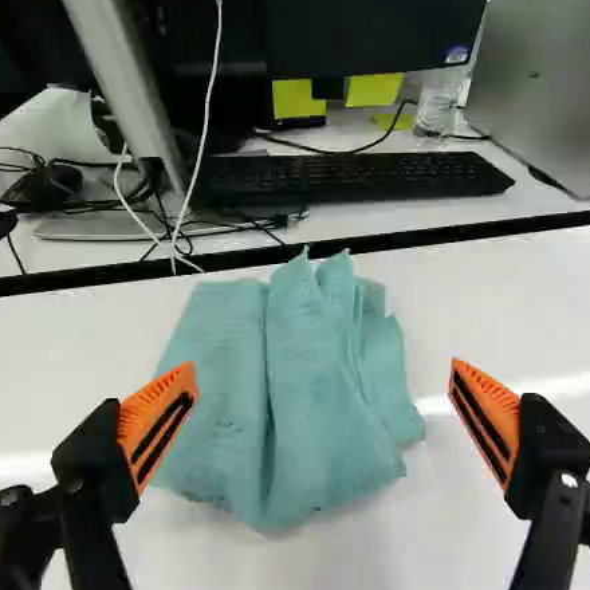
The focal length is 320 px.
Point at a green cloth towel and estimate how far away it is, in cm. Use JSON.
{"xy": [305, 416], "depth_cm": 22.2}
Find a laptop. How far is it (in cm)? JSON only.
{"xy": [575, 50], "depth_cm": 38.5}
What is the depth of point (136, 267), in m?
0.36
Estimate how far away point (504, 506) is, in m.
0.21
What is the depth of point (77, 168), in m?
0.46
